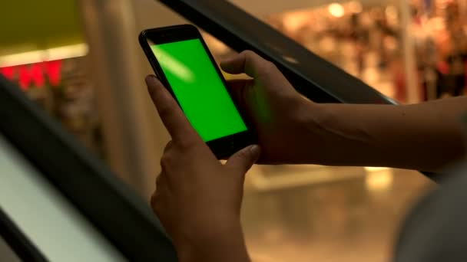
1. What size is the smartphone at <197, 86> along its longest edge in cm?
13.2 centimeters
